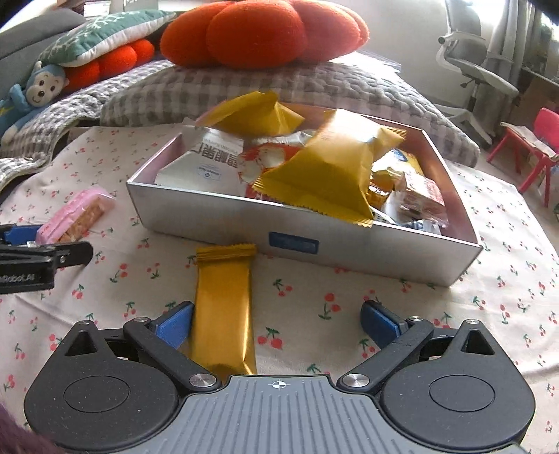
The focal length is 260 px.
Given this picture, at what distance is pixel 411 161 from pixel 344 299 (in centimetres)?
17.7

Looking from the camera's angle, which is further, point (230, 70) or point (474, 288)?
point (230, 70)

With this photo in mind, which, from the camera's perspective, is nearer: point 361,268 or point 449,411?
point 449,411

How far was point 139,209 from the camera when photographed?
178mm

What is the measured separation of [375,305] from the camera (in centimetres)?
11.7

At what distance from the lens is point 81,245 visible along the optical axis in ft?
0.52

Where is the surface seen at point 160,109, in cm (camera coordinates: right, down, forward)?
(-18.3, -20.2, 33.4)

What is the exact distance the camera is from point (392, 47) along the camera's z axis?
4.798ft

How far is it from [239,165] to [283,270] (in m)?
0.08

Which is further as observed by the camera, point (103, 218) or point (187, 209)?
point (103, 218)

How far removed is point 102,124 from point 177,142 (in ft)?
0.95

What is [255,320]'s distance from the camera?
0.15 meters

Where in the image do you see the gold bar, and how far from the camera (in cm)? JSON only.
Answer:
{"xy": [224, 307], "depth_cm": 13.6}

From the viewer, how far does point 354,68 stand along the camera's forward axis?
0.37 m

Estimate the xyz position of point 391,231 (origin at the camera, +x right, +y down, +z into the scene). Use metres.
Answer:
(0.064, -0.006, 0.141)

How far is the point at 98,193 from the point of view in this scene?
202 mm

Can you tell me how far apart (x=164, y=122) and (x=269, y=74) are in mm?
174

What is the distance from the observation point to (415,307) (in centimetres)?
15.4

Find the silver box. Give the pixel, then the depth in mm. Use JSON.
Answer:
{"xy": [307, 241], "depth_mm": 161}
